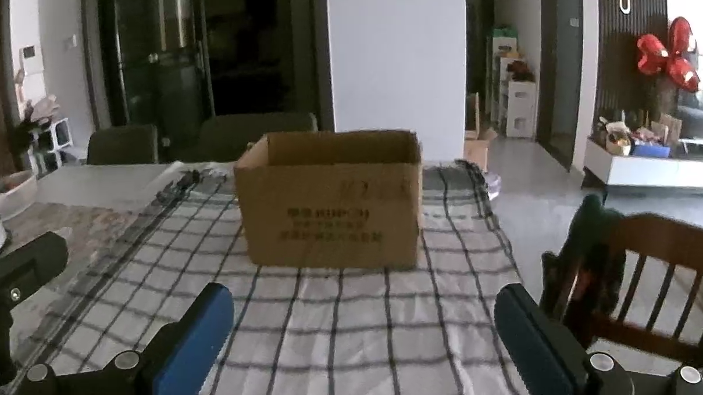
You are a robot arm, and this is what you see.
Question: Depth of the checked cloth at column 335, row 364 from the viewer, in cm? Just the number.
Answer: 32.4

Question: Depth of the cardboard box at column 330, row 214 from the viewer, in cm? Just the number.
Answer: 43.7

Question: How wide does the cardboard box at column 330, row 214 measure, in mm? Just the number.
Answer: 229

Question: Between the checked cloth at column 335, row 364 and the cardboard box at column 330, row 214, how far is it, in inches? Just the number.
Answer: 7.2

